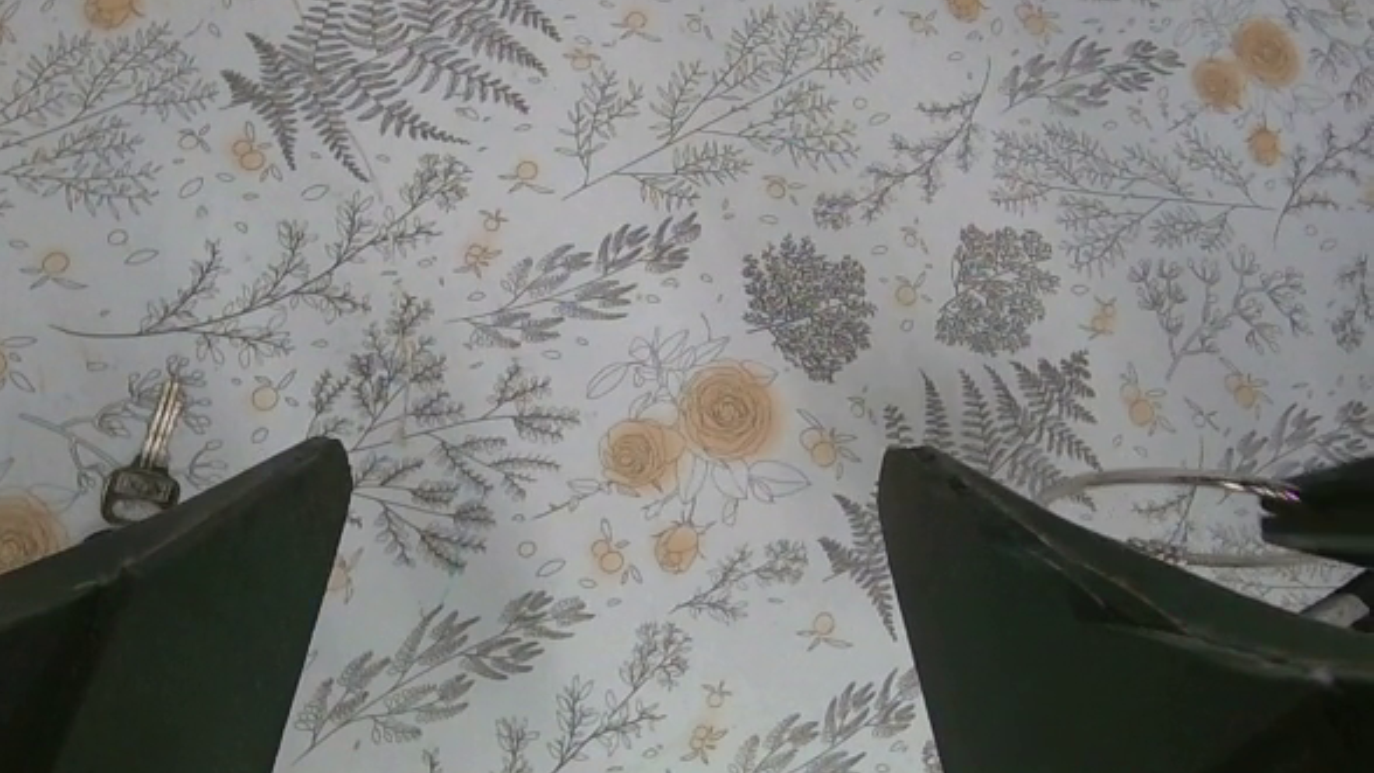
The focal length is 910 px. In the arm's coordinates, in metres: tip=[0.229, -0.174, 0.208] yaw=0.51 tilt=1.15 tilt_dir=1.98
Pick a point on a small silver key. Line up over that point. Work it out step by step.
Small silver key: at (141, 489)
Going straight down, the gripper lands at: (502, 533)
Gap right in the image ≈ -0.125 m
Gap up in the image ≈ 0.014 m
Image right, in the arm's axes = (cos(yaw), sin(yaw)) = (cos(0.51), sin(0.51)) = (0.873, 0.488)
Image up, in the arm's axes = (-sin(yaw), cos(yaw)) = (-0.488, 0.873)
Move = gap right × image right + gap up × image up = -0.125 × (0.873, 0.488) + 0.014 × (-0.488, 0.873) = (-0.116, -0.049) m
Target = tip + move = (0.229, -0.174) + (-0.116, -0.049) = (0.113, -0.223) m
Distance to move = √((-0.116)² + (-0.049)²) = 0.126 m
Lined up to begin with (within 0.02 m)? 0.126 ≥ 0.02, so no
